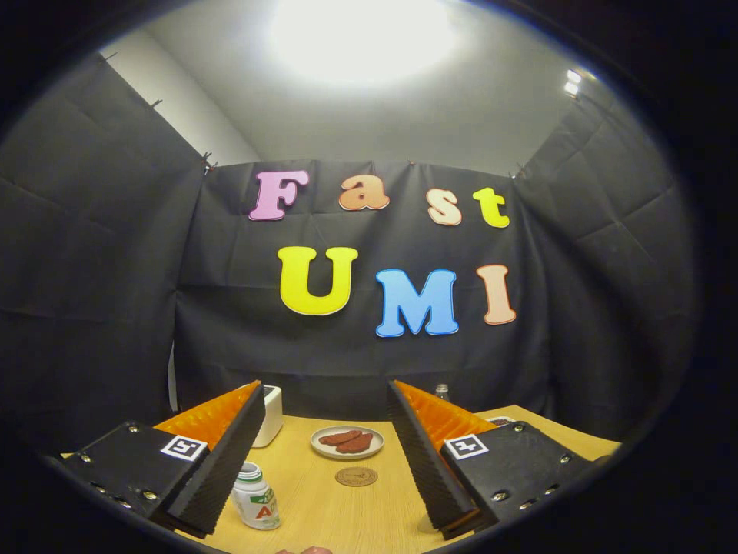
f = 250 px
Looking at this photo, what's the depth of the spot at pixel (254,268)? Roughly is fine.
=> 91 centimeters
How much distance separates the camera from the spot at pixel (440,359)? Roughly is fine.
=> 91 centimeters
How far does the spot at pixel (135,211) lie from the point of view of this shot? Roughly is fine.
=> 59 centimeters
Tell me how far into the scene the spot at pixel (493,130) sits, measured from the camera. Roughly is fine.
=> 169 centimeters
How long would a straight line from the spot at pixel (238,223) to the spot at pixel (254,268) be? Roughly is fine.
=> 27 centimeters
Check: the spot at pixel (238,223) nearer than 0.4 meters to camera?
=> no
